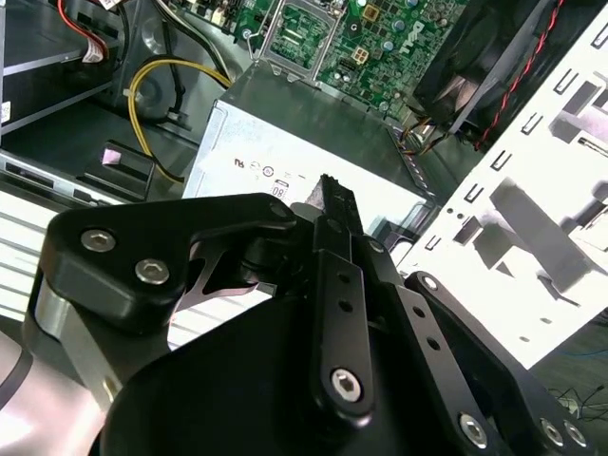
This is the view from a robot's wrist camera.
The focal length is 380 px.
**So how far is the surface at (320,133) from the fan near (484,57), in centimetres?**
~10.0 centimetres

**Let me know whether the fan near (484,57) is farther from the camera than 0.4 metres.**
No.

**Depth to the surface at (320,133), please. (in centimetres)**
Roughly 23.2 centimetres.

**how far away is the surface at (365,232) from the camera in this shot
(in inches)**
The depth is 9.4 inches.

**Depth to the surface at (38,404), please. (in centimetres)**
It's roughly 39.4 centimetres from the lens.

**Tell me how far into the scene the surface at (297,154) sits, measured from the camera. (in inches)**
Roughly 8.4 inches from the viewpoint.

